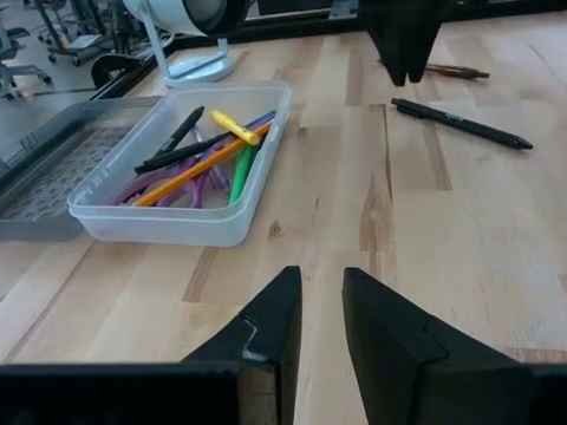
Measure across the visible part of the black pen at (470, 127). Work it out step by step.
True size ≈ 13.6 cm
Endpoints: (393, 102), (532, 147)
Apparent size = √((532 − 393)² + (147 − 102)²) = 146 px
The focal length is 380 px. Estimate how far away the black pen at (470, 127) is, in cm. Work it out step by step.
Distance = focal length × true size / apparent size = 380 × 13.6 / 146 = 35.4 cm
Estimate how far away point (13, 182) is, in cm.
36.5
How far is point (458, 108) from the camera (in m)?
0.375
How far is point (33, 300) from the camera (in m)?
0.258
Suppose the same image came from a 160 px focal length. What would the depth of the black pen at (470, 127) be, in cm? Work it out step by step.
Distance = focal length × true size / apparent size = 160 × 13.6 / 146 = 14.9 cm
